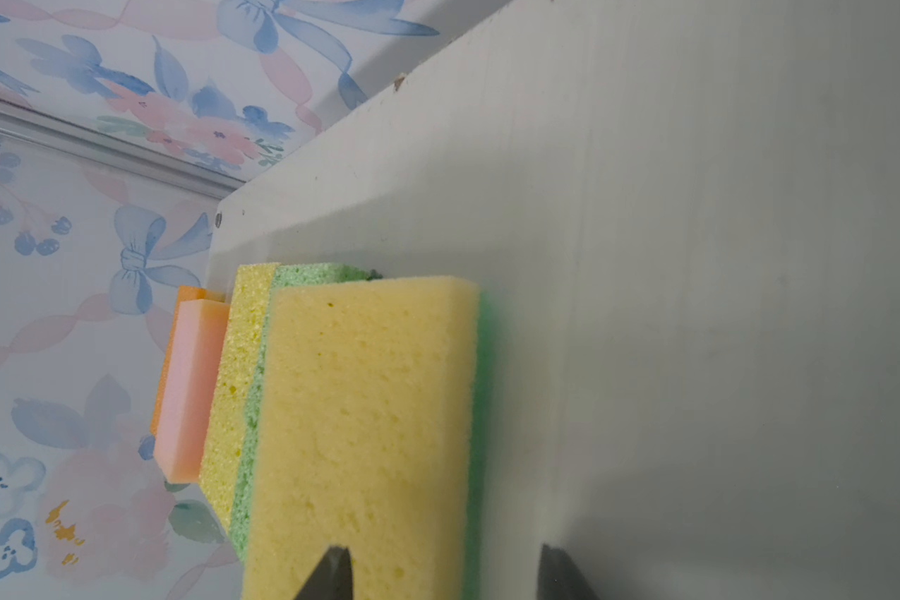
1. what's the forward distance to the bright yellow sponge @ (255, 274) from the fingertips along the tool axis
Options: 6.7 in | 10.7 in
6.7 in
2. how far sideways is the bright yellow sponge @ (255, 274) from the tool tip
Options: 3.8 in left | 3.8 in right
3.8 in left
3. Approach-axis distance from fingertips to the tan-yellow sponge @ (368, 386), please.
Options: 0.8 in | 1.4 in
1.4 in
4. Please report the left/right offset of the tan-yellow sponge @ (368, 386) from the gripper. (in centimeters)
1.7 cm left
